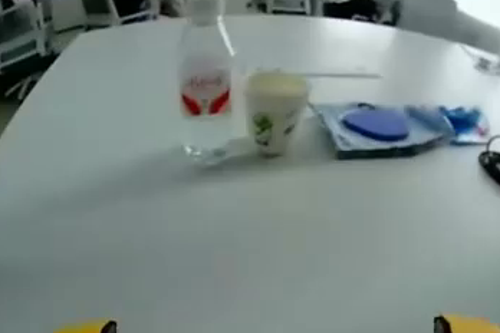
**Question:** If the bottle at (x=206, y=52) and the blue disc were towed in a line straight toward the camera, would the bottle at (x=206, y=52) be in front?
A) no
B) yes
**Answer:** B)

**Question:** Which of the bottle at (x=206, y=52) or the blue disc could a straight wire from the camera reach only using the longer length?
A) the blue disc
B) the bottle
**Answer:** A)

**Question:** Someone meant to say 'the left one' of the blue disc and the bottle at (x=206, y=52), as the camera sees them, but said 'the right one' by mistake. Which did they intend, the bottle at (x=206, y=52) or the blue disc?
A) the bottle
B) the blue disc
**Answer:** A)

**Question:** For someone standing opposite the camera and facing it, is the bottle at (x=206, y=52) to their right or left of the blue disc?
A) right
B) left
**Answer:** A)

